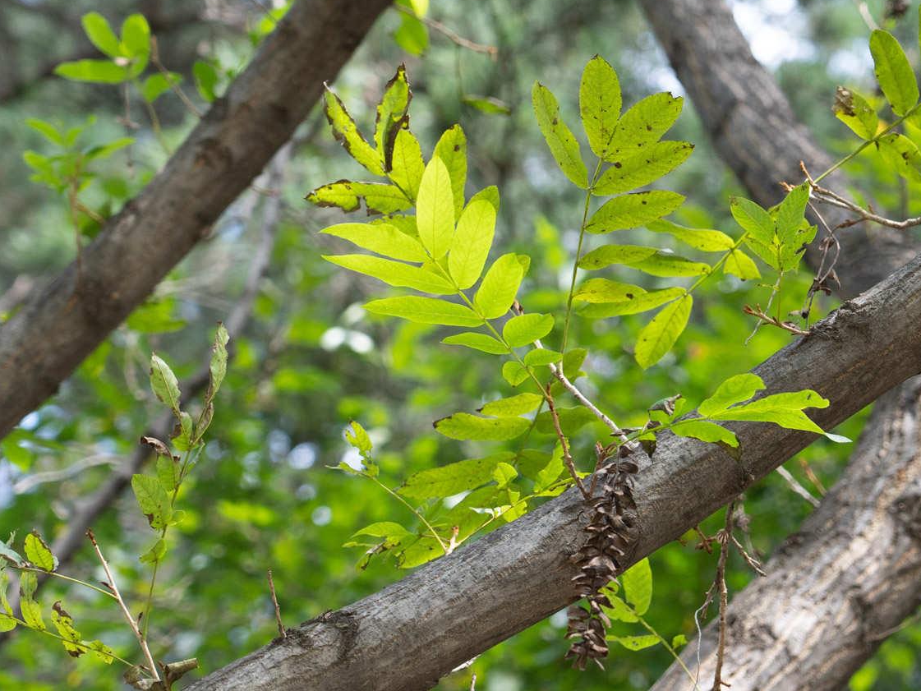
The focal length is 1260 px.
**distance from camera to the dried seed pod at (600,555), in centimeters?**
75.6 centimetres

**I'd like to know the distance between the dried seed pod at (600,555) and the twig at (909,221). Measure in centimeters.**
31.4 centimetres

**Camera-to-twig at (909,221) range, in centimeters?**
86.4 centimetres

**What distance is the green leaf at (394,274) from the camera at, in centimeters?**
77.6 centimetres

